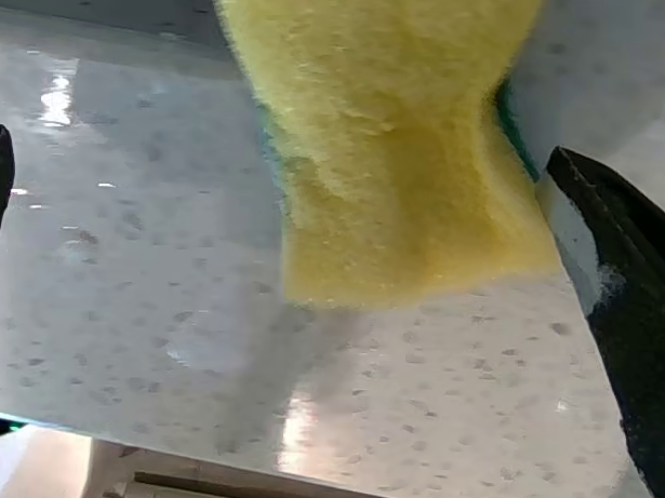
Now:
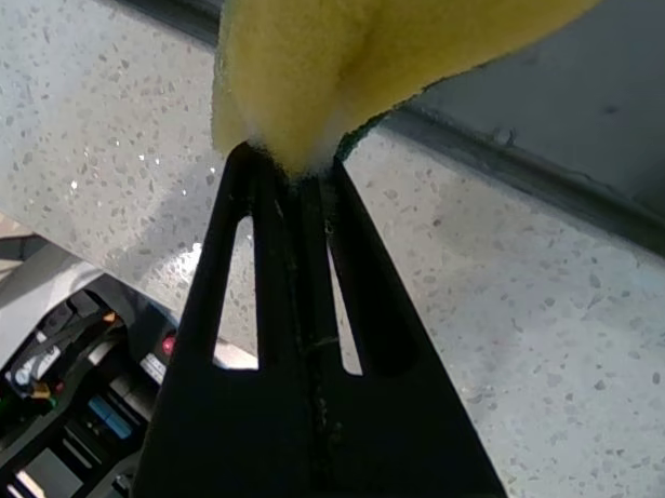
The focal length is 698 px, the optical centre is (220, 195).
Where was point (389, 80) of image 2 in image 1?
moved
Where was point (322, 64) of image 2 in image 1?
moved
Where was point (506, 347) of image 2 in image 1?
out of view
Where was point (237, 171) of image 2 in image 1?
on the gripper
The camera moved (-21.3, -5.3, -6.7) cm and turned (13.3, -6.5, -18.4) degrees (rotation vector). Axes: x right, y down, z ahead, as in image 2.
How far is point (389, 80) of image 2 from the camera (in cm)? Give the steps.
Same point in image 1: it moved, so can't triangulate
Depth by eye ≈ 12.8 cm
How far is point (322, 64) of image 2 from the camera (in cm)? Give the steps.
Same point in image 1: it moved, so can't triangulate
Depth by eye ≈ 12.1 cm
